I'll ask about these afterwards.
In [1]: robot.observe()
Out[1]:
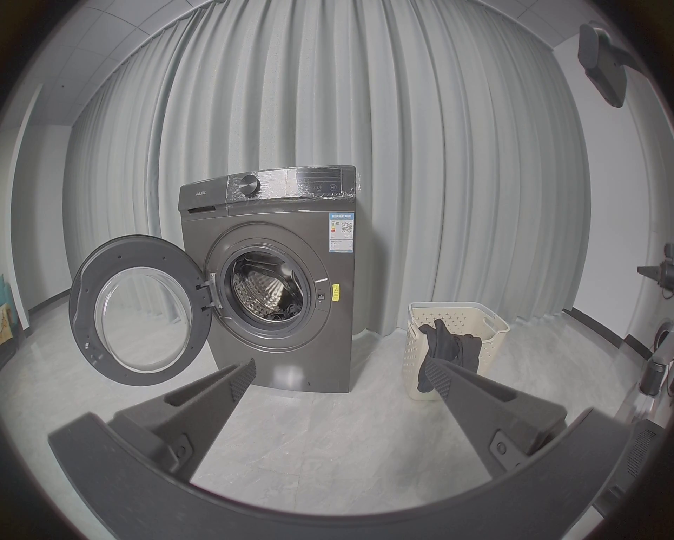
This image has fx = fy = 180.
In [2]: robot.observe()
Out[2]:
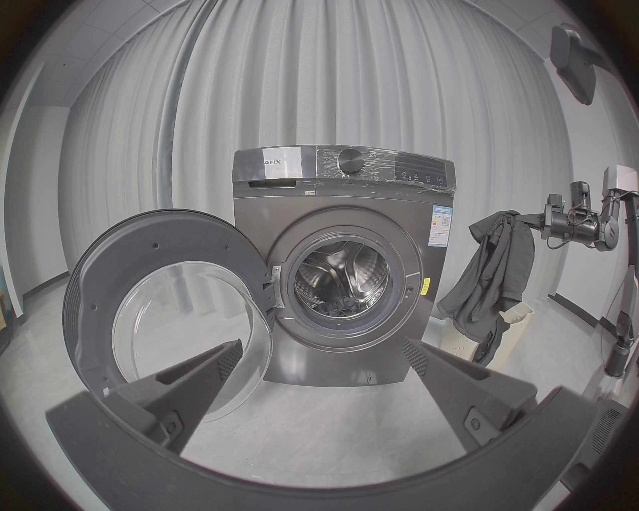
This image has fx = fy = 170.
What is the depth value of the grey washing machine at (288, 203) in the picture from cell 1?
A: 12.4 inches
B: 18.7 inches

B: 18.7 inches

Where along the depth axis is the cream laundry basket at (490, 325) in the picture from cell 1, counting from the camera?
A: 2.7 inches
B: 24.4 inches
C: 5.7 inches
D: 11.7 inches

B: 24.4 inches

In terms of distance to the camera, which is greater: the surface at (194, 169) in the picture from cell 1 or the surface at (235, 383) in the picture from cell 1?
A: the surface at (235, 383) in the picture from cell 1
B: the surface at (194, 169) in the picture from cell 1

B: the surface at (194, 169) in the picture from cell 1

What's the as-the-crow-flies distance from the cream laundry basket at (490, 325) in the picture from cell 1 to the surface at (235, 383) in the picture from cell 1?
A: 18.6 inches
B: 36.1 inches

B: 36.1 inches

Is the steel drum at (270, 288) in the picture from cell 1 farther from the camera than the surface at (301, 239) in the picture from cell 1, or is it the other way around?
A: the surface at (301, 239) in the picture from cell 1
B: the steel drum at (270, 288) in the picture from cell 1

B: the steel drum at (270, 288) in the picture from cell 1

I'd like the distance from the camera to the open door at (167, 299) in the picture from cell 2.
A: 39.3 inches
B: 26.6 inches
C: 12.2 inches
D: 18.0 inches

A: 39.3 inches

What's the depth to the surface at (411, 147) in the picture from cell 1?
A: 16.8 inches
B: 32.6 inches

B: 32.6 inches

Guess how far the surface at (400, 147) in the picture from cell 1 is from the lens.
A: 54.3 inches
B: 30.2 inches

B: 30.2 inches

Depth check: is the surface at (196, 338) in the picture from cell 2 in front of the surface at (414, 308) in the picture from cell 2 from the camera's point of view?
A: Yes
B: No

B: No

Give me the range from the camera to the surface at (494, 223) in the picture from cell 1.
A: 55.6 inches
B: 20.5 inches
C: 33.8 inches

C: 33.8 inches

